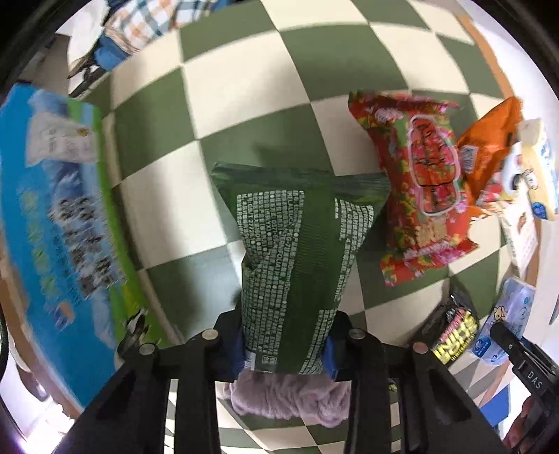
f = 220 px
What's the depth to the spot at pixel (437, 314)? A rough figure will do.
Looks like 5 inches.
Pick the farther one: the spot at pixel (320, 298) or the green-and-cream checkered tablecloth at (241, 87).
The green-and-cream checkered tablecloth at (241, 87), I'd say.
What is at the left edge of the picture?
A shiny blue and green package
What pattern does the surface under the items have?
Green and cream checks
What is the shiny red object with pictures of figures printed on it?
It is a crumpled red plastic packet or wrapper.
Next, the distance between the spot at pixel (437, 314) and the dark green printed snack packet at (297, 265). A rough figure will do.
The distance is about 6 inches.
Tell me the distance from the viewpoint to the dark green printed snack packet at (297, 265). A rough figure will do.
3 inches from the camera.
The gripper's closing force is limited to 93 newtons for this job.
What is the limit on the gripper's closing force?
The closing force is limited to 93 newtons.
